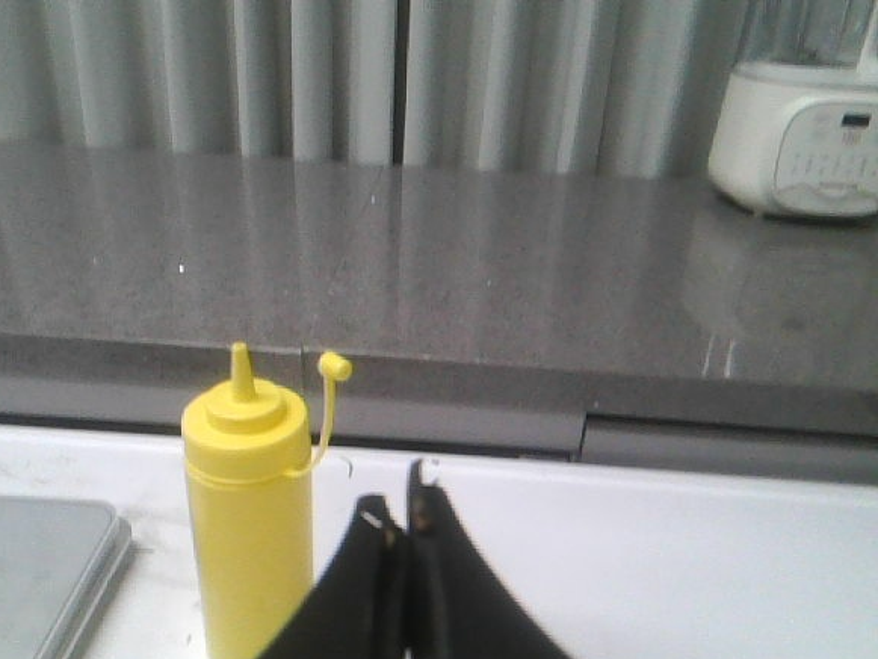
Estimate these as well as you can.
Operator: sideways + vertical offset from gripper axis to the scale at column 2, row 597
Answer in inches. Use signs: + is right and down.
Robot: [-8.6, 8.1]
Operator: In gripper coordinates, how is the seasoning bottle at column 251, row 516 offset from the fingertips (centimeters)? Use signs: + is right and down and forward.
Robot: [-7.1, 13.0, 20.6]
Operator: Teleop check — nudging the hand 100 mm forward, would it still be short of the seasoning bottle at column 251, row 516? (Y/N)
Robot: Y
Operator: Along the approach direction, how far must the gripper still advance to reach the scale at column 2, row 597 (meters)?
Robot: 0.240
